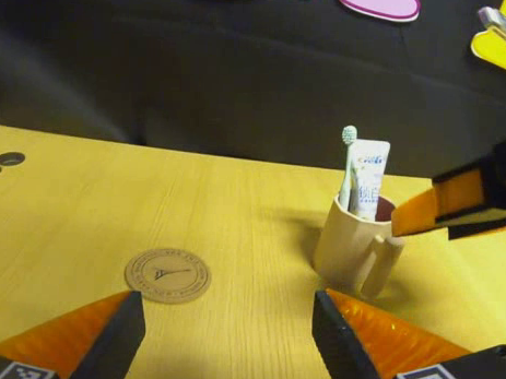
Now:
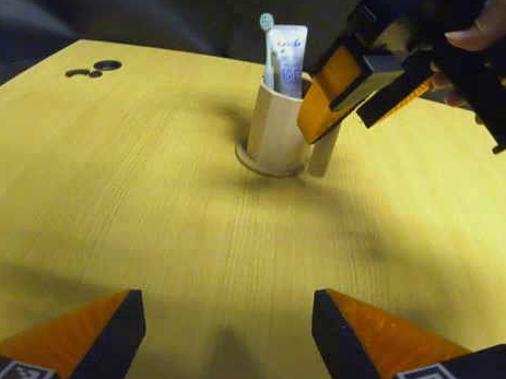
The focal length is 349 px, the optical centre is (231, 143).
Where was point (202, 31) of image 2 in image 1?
[114, 116]
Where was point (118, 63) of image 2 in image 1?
[22, 156]
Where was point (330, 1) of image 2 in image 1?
[249, 71]
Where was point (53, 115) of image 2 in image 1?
out of view
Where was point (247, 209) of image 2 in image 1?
hidden
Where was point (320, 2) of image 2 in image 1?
[238, 73]
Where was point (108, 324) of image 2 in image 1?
on the gripper
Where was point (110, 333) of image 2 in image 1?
on the gripper
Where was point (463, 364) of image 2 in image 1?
on the gripper
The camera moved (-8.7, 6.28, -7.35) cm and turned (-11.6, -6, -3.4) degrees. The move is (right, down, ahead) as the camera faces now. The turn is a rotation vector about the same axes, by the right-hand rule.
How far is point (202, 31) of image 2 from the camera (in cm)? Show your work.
Same point in image 1: (114, 116)
Lens distortion: too large to triangulate
Estimated depth ≈ 66.5 cm
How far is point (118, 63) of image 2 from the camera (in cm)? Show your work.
Same point in image 1: (22, 156)
Lens distortion: too large to triangulate
Estimated depth ≈ 60.4 cm
